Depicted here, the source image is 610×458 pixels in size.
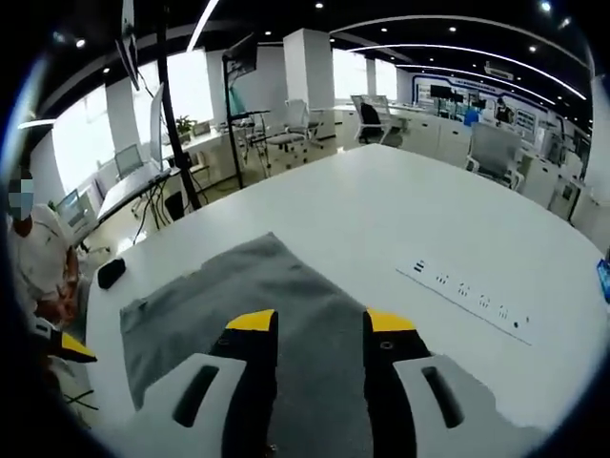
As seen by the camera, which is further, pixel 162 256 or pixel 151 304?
pixel 162 256

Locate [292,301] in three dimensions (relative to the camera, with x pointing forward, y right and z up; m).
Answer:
(0.249, -0.031, -0.102)

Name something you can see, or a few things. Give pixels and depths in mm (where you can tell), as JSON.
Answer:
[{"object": "black mouse", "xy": [110, 271]}, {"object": "socket strip", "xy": [467, 298], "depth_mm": 214}, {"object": "towel", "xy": [238, 296], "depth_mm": 256}]

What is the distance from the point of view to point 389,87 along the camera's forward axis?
529.7 centimetres

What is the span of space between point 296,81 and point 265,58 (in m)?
1.125

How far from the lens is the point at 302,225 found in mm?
385

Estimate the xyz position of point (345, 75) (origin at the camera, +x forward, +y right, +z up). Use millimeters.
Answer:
(4260, 786, 3882)

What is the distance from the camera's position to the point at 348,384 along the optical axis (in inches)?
6.07

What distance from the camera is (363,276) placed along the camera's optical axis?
0.275m

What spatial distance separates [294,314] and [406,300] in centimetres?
14.6

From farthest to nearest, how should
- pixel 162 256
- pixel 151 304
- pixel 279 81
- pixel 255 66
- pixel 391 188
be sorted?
pixel 279 81 > pixel 255 66 > pixel 391 188 > pixel 162 256 > pixel 151 304

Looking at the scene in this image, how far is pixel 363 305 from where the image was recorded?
0.234 metres

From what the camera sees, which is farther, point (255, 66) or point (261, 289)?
point (255, 66)

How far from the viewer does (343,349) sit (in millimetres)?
188

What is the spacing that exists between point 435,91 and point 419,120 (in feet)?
11.134

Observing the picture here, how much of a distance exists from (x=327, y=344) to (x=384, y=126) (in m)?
2.418

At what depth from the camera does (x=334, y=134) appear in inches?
157.09

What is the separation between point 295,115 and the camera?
112.19 inches
